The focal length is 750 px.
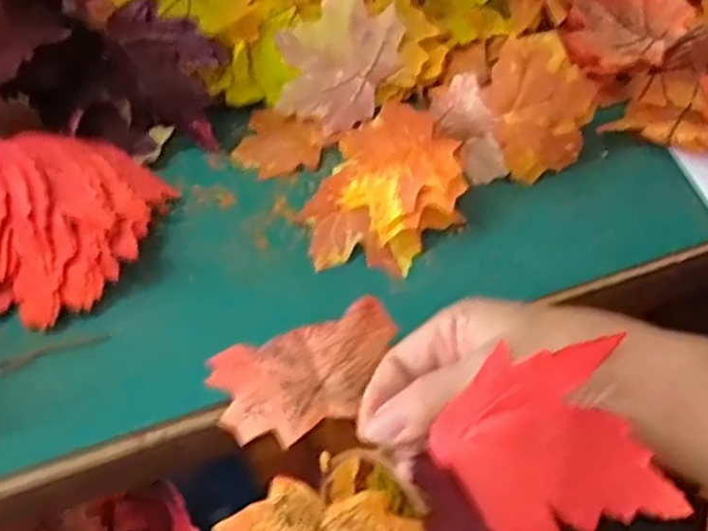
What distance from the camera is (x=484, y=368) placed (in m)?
0.296

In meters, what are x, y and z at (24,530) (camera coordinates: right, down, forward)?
(-0.339, 0.273, 0.781)

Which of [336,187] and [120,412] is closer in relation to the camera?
[120,412]

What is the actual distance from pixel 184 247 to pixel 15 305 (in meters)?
0.099

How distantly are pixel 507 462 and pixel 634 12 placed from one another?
1.190 ft

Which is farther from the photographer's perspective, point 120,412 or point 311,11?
point 311,11

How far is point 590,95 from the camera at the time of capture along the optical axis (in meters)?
0.451

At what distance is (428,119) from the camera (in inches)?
18.52

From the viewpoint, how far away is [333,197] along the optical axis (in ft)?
1.487

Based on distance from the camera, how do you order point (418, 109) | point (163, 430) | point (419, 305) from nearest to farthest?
point (163, 430)
point (419, 305)
point (418, 109)

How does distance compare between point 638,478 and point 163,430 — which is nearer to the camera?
point 638,478

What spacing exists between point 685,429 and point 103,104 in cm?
39.5

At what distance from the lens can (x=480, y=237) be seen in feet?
1.444

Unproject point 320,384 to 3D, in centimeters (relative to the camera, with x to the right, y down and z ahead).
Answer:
(-1.5, 5.3, 33.8)

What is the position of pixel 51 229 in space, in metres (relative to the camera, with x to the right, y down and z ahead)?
(-0.169, -0.020, 0.423)

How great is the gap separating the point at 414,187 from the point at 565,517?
20.8cm

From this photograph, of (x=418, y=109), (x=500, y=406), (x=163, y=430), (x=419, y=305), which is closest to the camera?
(x=500, y=406)

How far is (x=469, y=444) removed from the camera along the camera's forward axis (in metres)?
0.290

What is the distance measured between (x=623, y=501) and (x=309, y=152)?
284mm

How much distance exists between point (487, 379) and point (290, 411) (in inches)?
3.52

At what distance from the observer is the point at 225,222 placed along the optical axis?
0.459 m

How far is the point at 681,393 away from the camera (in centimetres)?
28.7

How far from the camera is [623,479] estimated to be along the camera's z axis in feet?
0.968
